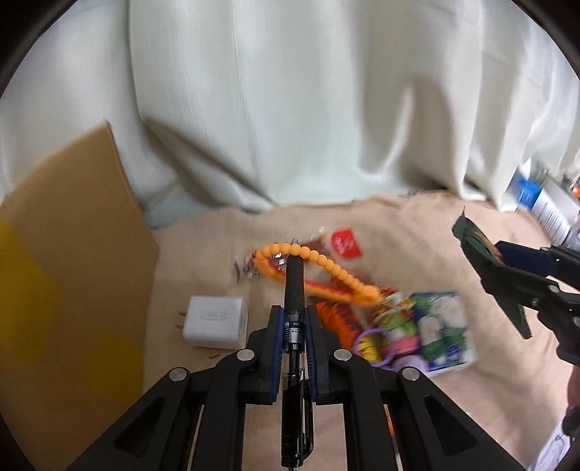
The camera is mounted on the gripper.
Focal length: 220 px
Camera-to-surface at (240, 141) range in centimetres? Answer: 21.2
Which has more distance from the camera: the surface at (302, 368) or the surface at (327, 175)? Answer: surface at (327, 175)
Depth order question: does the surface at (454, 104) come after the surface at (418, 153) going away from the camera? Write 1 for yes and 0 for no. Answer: 0
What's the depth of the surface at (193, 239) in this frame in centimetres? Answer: 25.1
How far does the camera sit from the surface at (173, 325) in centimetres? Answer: 17.8
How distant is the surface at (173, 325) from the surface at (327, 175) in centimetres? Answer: 25.9
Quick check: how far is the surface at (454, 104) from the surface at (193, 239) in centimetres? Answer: 36.4
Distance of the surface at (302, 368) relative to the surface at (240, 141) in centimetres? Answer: 21.3
